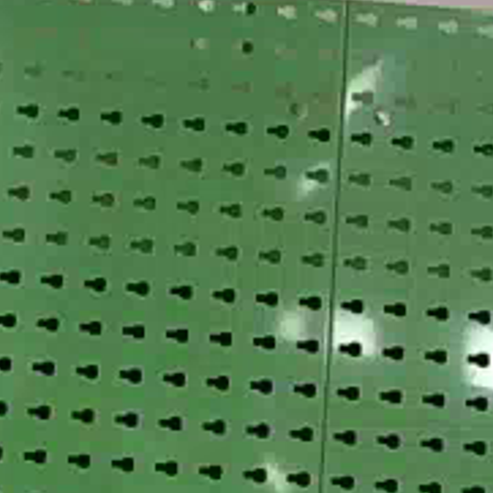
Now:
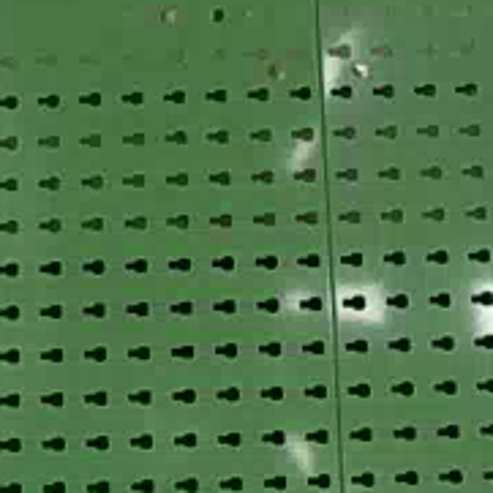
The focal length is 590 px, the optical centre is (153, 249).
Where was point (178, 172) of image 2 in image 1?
[189, 199]
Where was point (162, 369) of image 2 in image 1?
[151, 393]
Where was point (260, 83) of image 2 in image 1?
[281, 119]
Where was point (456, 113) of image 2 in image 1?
[471, 171]
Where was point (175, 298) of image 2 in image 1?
[173, 324]
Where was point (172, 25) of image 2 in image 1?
[200, 53]
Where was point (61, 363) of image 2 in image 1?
[51, 376]
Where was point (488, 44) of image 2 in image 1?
out of view
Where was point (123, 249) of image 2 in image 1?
[127, 269]
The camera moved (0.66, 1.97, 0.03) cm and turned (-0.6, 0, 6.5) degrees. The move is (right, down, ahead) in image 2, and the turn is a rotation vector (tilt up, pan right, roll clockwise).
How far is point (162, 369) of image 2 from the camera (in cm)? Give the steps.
In image 1: (151, 393)
Lens distortion: small
Without the rotation = (151, 393) rotated by (0.6, 0, -6.5) degrees = (167, 386)
Disparity in y = 386 - 369 = 17 px
Pixels from centre = 386 - 249 = 137 px
Depth = (focal length * move down - pixels from centre * move ahead) / disparity = (590 * 1.97 - 137 * 0.03) / 17 = (1162.3 - 4.11) / 17 = 1158.19 / 17 = 68.1 cm
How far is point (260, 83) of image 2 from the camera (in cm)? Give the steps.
In image 1: (281, 119)
Lens distortion: small
Without the rotation = (281, 119) rotated by (0.6, 0, -6.5) degrees = (265, 99)
Disparity in y = 99 - 83 = 16 px
Pixels from centre = 99 - 249 = -150 px
Depth = (focal length * move down - pixels from centre * move ahead) / disparity = (590 * 1.97 - (-150) * 0.03) / 16 = (1162.3 - (-4.5)) / 16 = 1166.8 / 16 = 72.9 cm
